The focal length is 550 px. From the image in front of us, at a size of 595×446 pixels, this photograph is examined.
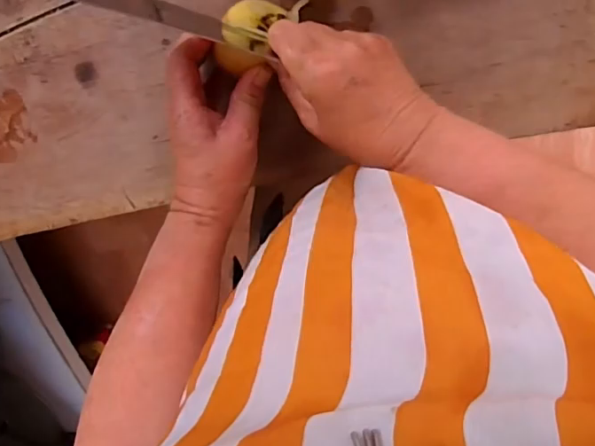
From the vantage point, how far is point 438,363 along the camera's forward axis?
0.576 feet

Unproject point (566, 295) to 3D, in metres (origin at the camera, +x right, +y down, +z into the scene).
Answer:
(0.100, 0.028, 0.185)

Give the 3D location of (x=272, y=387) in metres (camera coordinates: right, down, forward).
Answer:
(-0.011, 0.061, 0.197)

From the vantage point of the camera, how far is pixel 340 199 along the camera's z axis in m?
0.326

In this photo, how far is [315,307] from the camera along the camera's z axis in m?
0.230

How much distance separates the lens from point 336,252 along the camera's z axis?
264mm

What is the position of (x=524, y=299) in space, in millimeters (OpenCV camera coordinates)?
(83, 29, 188)

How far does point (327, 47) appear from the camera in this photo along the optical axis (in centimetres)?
29.8

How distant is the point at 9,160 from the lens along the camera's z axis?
47.4cm

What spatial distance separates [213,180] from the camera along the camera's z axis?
0.351 meters

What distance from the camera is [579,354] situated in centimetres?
15.3

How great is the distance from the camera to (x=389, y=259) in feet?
0.792
